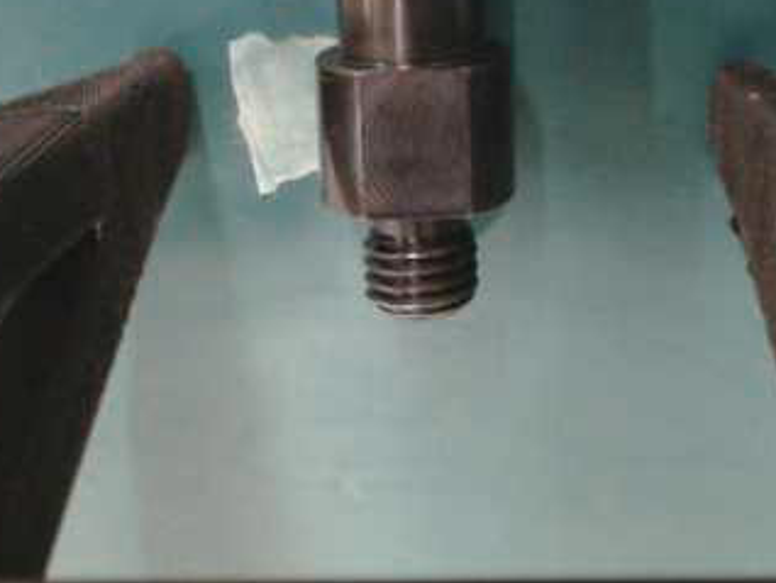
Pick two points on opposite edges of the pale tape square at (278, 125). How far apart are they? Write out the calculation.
Real size ~ 1.6 cm
Endpoints: (276, 191), (282, 38)
Size in the image = sqrt((282 - 276)**2 + (191 - 38)**2) = 153 px
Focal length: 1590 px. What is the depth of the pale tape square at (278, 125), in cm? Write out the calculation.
Depth = focal length * real size / size in the image = 1590 * 1.6 / 153 = 16.6 cm
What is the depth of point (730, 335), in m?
0.164
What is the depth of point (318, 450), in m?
0.165
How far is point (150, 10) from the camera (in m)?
0.150
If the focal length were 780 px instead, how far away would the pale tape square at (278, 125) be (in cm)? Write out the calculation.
Depth = focal length * real size / size in the image = 780 * 1.6 / 153 = 8.2 cm
